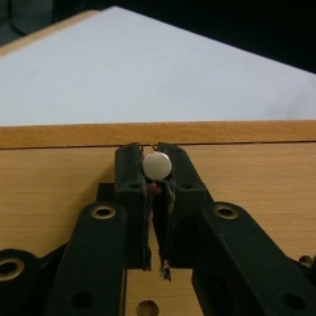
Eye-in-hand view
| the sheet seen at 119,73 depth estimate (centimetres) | 36 |
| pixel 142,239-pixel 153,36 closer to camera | pixel 142,239 |
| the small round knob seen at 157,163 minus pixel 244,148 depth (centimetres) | -3 |
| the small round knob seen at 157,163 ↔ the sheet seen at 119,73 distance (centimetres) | 30 |
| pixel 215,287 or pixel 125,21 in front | pixel 215,287 |
